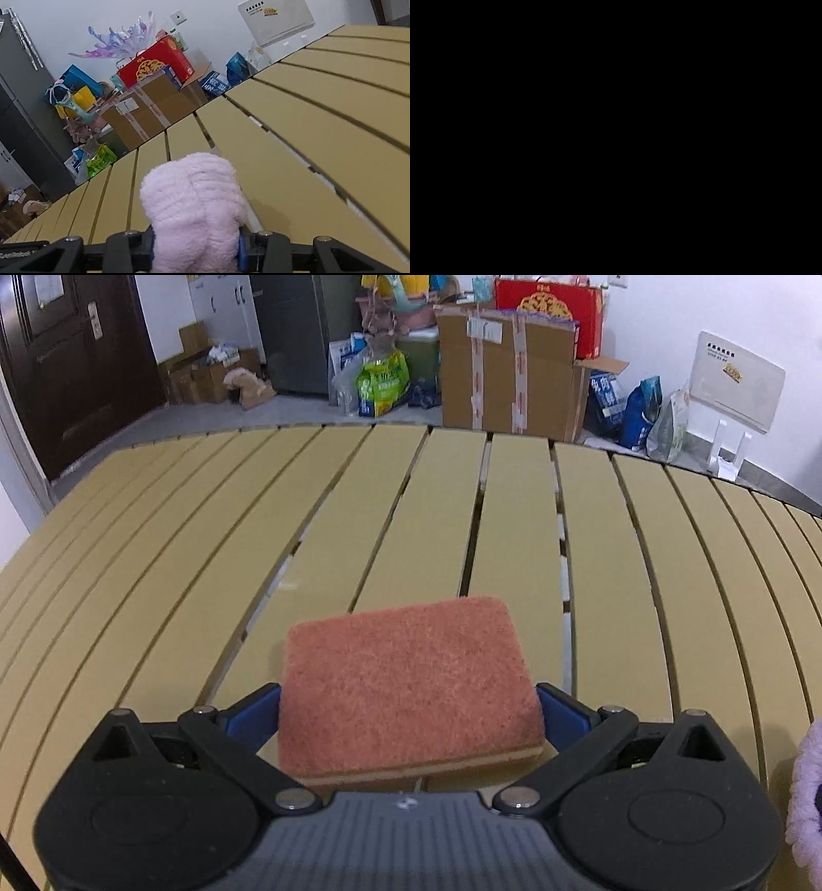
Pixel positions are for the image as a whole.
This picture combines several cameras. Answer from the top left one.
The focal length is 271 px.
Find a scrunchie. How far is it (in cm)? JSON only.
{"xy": [194, 222], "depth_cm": 10.7}
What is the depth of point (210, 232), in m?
0.106
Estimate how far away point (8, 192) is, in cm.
276.7
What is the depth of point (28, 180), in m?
2.559
